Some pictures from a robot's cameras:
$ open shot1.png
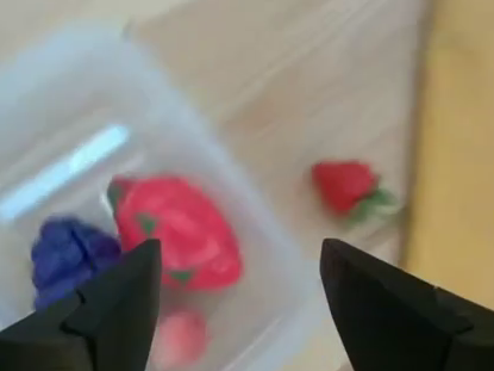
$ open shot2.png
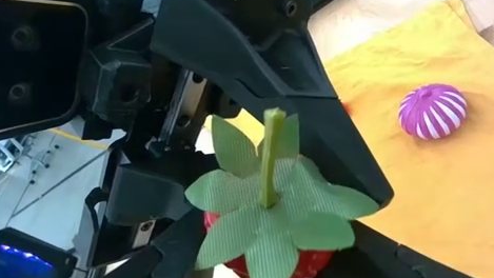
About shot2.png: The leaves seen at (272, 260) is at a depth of 6.7 cm.
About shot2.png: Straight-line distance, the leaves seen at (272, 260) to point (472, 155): 29.3 cm.
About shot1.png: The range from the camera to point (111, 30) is 22.4 cm.
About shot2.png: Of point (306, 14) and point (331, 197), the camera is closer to point (331, 197).
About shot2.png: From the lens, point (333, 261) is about 8.5 cm away.
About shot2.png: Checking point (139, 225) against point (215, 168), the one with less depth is point (215, 168).
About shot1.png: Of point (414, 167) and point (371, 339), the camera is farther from point (414, 167).
